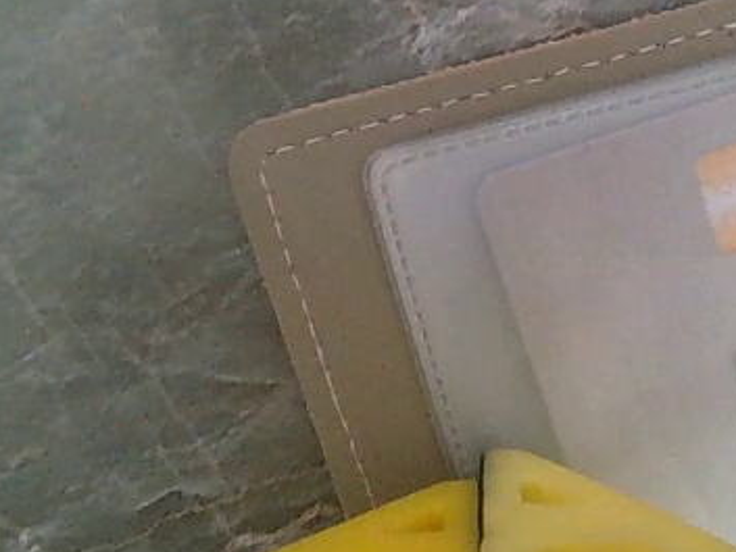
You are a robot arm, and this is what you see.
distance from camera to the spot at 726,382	3.5 inches.
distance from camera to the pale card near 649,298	3.5 inches.
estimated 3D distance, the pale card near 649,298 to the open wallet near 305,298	1.5 inches.
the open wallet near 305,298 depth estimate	3.7 inches.
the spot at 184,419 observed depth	3.8 inches.
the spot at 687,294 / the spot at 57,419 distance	2.8 inches.
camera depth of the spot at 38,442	3.8 inches.
